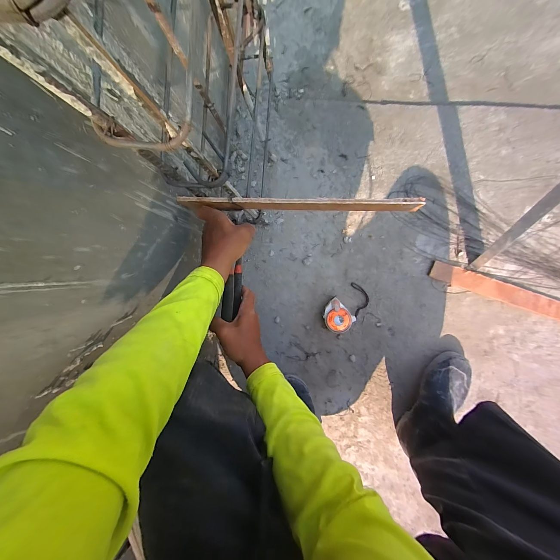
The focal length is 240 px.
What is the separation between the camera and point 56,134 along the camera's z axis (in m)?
0.21

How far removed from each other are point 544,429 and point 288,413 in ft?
2.15

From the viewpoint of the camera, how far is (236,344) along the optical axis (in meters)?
0.37

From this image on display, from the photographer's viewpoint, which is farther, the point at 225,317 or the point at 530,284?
the point at 530,284

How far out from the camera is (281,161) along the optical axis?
0.60m

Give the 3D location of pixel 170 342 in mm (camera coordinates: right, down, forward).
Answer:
(-113, 64, 250)

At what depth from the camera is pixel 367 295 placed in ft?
1.93

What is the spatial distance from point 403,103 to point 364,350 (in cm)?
61.6

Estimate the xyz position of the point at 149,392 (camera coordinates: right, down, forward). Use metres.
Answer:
(-0.119, 0.104, 0.222)

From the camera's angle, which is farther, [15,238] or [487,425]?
[487,425]

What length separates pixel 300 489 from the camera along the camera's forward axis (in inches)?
10.66

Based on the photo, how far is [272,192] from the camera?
24.14 inches

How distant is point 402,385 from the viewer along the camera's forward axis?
0.58 meters

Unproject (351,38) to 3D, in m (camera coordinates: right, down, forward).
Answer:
(0.180, -0.604, 0.606)

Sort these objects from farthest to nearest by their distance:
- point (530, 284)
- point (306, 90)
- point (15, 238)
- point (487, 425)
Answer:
point (306, 90)
point (530, 284)
point (487, 425)
point (15, 238)

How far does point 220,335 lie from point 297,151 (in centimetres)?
48.7

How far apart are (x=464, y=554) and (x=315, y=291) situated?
0.45 meters

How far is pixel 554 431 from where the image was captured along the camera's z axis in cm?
55.6

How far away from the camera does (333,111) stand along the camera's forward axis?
1.911 feet

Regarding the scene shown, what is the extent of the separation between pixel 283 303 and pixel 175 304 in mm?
376

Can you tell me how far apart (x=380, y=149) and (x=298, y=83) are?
0.27 meters

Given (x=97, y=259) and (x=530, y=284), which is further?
(x=530, y=284)

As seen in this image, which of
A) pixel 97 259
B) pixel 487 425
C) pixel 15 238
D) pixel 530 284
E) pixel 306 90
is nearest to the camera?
pixel 15 238
